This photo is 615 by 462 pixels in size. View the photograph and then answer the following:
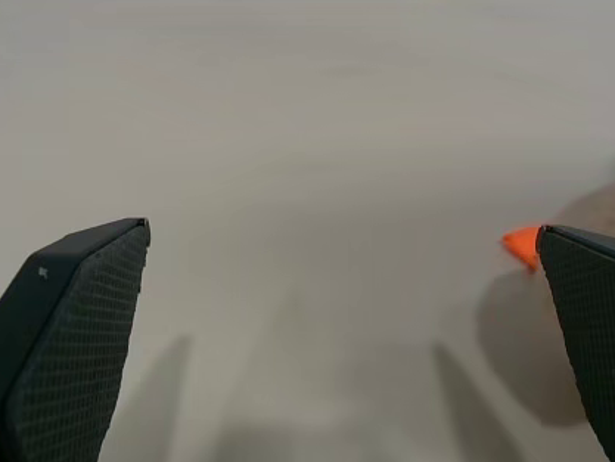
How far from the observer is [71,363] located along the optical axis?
0.233 ft

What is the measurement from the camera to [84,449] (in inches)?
3.00

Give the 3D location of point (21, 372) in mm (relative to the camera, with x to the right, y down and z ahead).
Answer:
(-30, 15, 61)

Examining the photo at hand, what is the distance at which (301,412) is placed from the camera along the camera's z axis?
0.172 meters

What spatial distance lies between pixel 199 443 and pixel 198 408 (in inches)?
0.45

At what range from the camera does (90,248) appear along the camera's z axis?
0.262ft

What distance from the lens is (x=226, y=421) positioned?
0.554 feet

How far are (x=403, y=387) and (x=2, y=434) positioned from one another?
137mm

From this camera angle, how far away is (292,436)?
0.167m

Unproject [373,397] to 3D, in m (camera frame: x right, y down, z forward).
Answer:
(0.020, 0.050, 0.176)

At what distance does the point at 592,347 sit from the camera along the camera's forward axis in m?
0.088

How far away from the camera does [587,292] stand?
0.293 ft

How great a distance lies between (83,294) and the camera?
75mm

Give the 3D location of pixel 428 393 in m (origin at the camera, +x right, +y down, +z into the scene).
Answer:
(0.037, 0.049, 0.178)

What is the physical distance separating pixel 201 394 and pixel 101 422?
9.4cm
